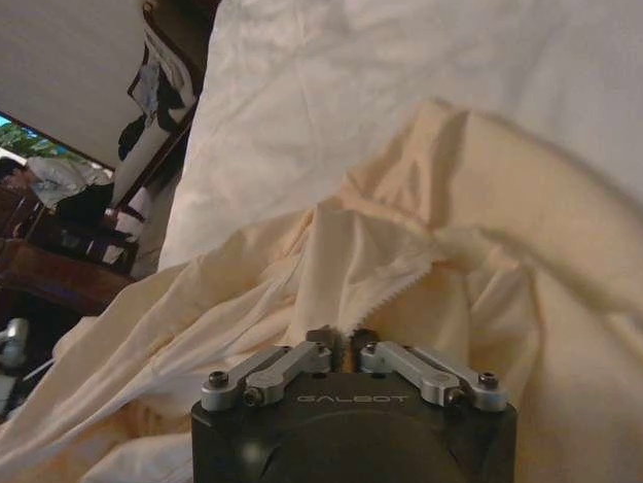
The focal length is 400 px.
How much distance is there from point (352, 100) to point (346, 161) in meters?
0.089

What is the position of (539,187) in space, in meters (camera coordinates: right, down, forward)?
(0.129, -0.032, 0.237)

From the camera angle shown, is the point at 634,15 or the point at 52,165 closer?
the point at 634,15

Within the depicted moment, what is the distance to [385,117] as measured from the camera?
0.395 meters

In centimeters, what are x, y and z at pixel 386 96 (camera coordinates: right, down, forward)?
(6.6, -14.8, 41.1)

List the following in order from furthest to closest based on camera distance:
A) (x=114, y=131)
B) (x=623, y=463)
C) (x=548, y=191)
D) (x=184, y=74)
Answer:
(x=114, y=131), (x=184, y=74), (x=548, y=191), (x=623, y=463)

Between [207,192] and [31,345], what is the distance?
2561 mm

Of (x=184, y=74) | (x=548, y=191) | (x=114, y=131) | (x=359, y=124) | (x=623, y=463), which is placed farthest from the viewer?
(x=114, y=131)

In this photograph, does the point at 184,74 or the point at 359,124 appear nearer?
the point at 359,124

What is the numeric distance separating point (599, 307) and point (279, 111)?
0.471 m

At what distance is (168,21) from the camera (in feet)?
8.771

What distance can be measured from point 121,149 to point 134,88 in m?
0.633

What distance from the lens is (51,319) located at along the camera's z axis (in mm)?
2826

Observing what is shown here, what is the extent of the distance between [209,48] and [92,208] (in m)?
2.799

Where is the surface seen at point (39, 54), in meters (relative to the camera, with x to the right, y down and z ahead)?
(-2.391, -1.591, 3.388)

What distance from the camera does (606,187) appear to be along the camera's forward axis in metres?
0.209

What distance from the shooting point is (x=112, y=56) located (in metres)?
3.431

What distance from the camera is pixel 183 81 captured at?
289.0 cm

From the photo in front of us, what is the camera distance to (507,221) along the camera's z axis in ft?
0.813

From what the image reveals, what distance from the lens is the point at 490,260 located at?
0.234m

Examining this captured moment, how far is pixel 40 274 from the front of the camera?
2.384 ft

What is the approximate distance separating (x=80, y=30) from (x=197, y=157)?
11.169 ft

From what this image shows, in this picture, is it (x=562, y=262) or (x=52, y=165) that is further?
(x=52, y=165)
